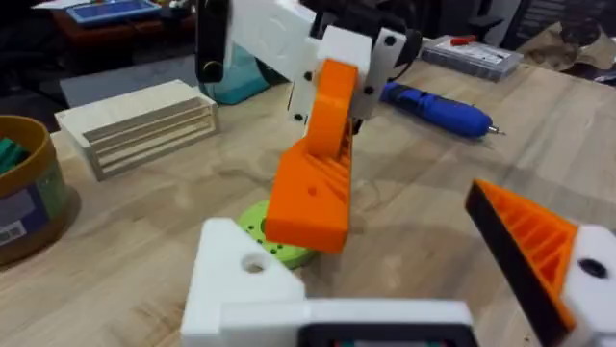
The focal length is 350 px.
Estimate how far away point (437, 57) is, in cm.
81.2
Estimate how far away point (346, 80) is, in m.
0.19
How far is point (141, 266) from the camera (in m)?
0.35
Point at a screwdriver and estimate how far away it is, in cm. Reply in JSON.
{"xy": [458, 117], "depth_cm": 54.7}
